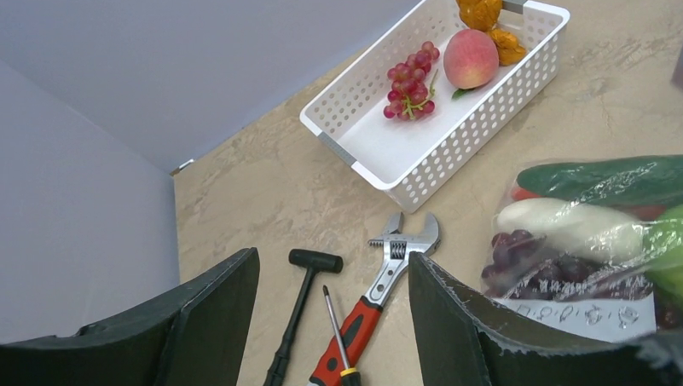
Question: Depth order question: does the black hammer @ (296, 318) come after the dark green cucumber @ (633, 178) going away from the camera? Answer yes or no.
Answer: Yes.

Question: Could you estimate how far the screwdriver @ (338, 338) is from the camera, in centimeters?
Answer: Around 39.7 cm.

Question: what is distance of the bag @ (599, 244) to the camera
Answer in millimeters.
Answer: Around 292 mm.

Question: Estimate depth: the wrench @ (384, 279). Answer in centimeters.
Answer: Around 41.9 cm.

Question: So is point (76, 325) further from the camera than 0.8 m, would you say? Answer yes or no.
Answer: No.

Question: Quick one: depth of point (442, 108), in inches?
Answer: Around 20.2 in.

